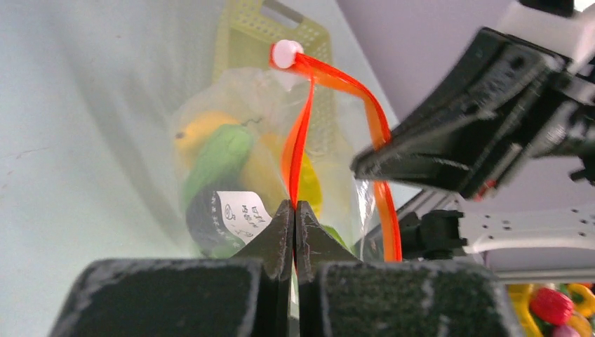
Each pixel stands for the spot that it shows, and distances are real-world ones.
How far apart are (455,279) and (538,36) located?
211 mm

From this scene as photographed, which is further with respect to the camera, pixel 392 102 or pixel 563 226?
pixel 392 102

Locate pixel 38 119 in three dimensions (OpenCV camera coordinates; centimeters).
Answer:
(-30.6, -5.9, 35.0)

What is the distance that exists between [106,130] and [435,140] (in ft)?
1.28

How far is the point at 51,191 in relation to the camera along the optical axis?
336 mm

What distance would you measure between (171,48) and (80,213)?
284 millimetres

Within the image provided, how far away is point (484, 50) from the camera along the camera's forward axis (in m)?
0.18

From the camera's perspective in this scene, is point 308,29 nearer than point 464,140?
No

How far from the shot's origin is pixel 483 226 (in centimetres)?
48.5

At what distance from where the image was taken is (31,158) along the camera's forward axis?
33.6cm

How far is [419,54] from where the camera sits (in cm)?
76.1

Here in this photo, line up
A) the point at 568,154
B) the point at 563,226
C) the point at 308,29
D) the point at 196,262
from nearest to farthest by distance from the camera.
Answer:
1. the point at 196,262
2. the point at 568,154
3. the point at 563,226
4. the point at 308,29

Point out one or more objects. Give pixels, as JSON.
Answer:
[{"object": "zipper", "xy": [300, 134]}]

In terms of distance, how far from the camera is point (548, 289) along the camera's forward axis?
73.2 cm

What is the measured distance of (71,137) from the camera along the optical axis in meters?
0.36

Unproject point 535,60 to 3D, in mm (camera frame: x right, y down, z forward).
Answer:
(128, -59, 163)

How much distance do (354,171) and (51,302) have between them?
0.34 m

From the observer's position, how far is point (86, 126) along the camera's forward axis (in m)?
0.38
